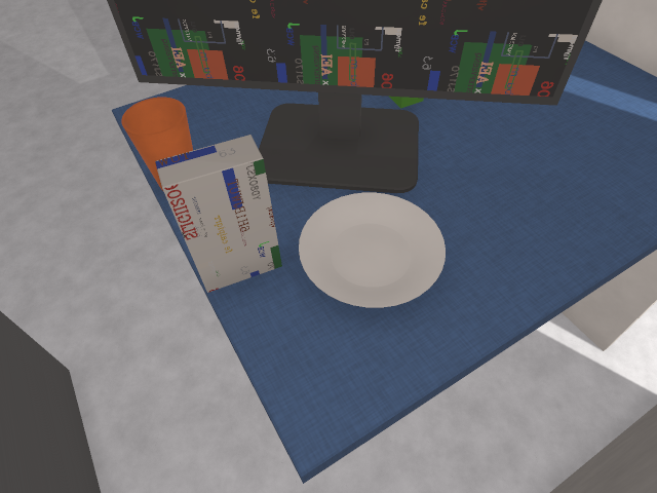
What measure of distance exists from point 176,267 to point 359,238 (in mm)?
877

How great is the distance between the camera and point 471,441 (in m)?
0.972

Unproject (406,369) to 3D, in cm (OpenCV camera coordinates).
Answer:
(7.5, 11.8, 43.8)

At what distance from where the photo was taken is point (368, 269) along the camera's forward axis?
507 millimetres

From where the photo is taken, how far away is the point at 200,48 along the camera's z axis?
0.548m

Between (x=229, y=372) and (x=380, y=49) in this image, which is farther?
(x=229, y=372)

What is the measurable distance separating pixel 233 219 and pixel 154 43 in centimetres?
27.8

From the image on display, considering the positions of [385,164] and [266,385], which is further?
[385,164]

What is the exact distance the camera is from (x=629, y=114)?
0.674 meters

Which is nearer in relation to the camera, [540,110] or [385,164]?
[385,164]

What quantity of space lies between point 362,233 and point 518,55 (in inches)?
10.32

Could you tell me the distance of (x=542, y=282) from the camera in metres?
0.495

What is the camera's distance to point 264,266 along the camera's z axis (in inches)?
19.80

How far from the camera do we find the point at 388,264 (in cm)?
51.0

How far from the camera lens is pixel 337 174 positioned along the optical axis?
59.5 cm

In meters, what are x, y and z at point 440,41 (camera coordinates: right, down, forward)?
(0.124, -0.227, 0.503)

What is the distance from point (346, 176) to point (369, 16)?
0.187m

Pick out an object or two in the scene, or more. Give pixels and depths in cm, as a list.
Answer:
- plate (372, 250): 52.4 cm
- box (223, 210): 41.7 cm
- monitor (355, 65): 53.8 cm
- cup (155, 121): 56.5 cm
